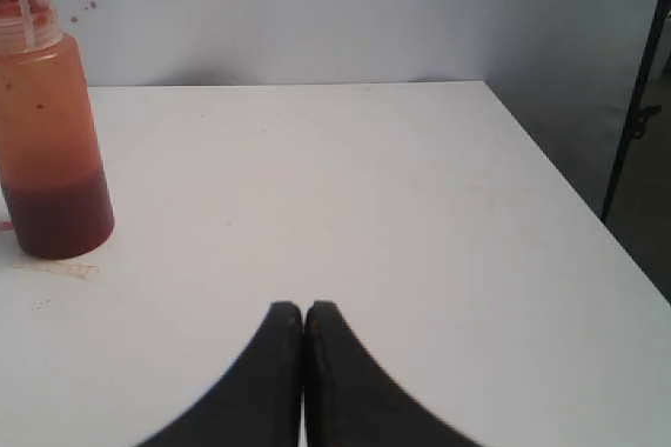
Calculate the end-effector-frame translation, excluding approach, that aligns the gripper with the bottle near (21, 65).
Left: 6.4 in, then up: 1.3 in
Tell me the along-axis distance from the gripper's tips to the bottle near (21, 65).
10.2 in
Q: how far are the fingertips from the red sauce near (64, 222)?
13.2 in
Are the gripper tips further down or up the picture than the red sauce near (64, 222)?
Down
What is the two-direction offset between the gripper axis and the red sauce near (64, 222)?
Left: 6.3 in, then down: 3.0 in
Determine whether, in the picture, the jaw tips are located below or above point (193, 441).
Above
